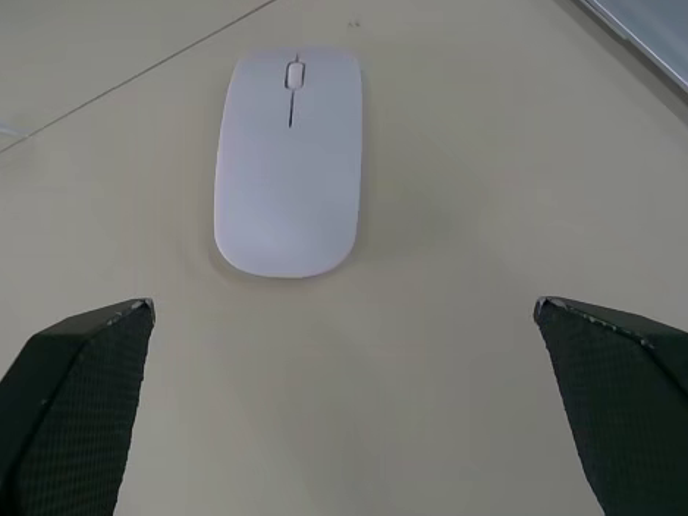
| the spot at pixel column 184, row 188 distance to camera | 26.2 centimeters |
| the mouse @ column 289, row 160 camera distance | 24.8 centimeters |
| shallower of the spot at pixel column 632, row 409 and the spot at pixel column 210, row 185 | the spot at pixel column 632, row 409 |
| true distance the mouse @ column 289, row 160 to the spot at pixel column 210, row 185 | 4.1 centimeters |
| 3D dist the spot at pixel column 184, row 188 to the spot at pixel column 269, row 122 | 5.0 centimeters |
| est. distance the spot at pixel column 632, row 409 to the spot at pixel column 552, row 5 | 26.4 centimeters |
